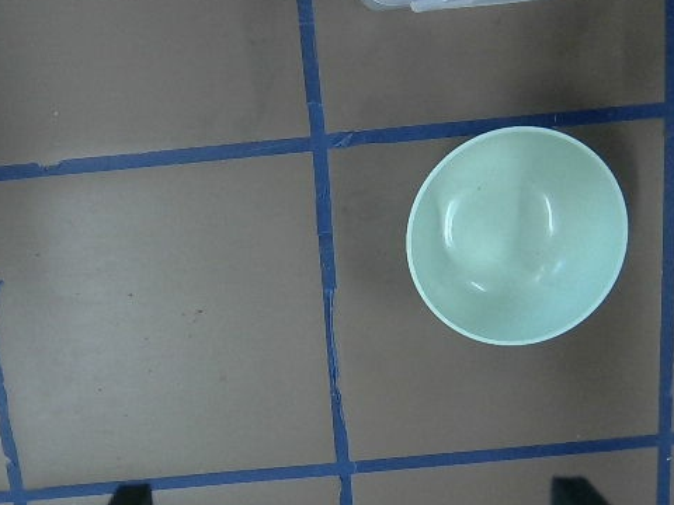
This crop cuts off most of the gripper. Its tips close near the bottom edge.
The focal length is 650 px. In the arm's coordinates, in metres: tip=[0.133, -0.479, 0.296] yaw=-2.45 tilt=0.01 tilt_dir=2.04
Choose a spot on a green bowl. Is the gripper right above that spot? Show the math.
Green bowl: at (516, 237)
Going straight down, the gripper lands at: (318, 287)
Offset right in the picture ≈ 0.136 m
Offset up in the picture ≈ 0.033 m
Picture right, in the arm's axes = (cos(yaw), sin(yaw)) = (cos(-2.45), sin(-2.45)) = (-0.770, -0.638)
Picture up, in the arm's axes = (-sin(yaw), cos(yaw)) = (0.638, -0.770)
Move = offset right · picture right + offset up · picture up = 0.136 · (-0.770, -0.638) + 0.033 · (0.638, -0.770) = (-0.084, -0.112) m
Goal = tip + move = (0.133, -0.479) + (-0.084, -0.112) = (0.049, -0.591) m
Length of the move = √((-0.084)² + (-0.112)²) = 0.140 m
Lined up (within 0.02 m)? 0.140 ≥ 0.02, so no
